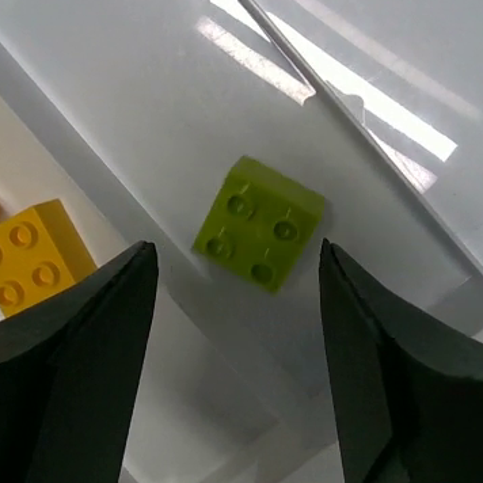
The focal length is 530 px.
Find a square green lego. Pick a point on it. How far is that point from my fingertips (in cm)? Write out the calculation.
Where the fingertips would meet: pixel (236, 255), depth ≈ 14.9 cm
Square green lego: pixel (263, 219), depth ≈ 17.7 cm
Forward = object depth − fingertip depth = 17.7 − 14.9 = 2.8 cm
Right of the fingertips ≈ 0.8 cm
Down from the fingertips ≈ -0.9 cm
Total distance = √(forward² + right² + down²) = √(2.8² + 0.8² + (-0.9)²) = 3.0 cm
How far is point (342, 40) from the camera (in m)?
0.18
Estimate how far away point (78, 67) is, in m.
0.20
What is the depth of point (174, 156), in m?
0.20
